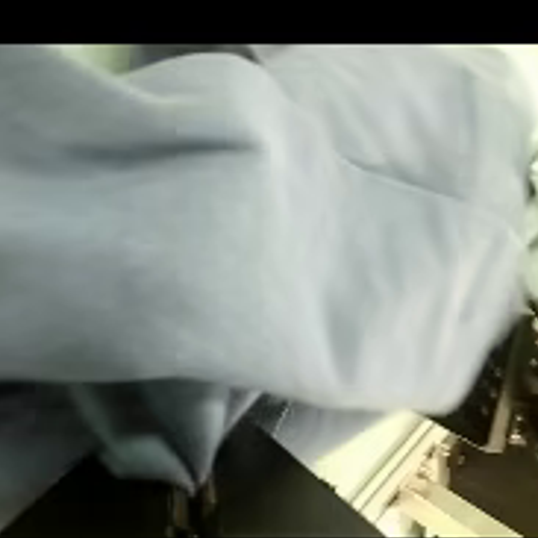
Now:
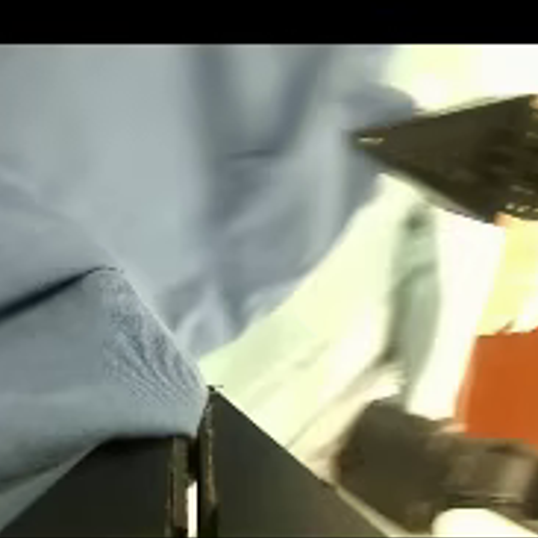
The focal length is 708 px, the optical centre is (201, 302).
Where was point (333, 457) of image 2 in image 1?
[443, 452]
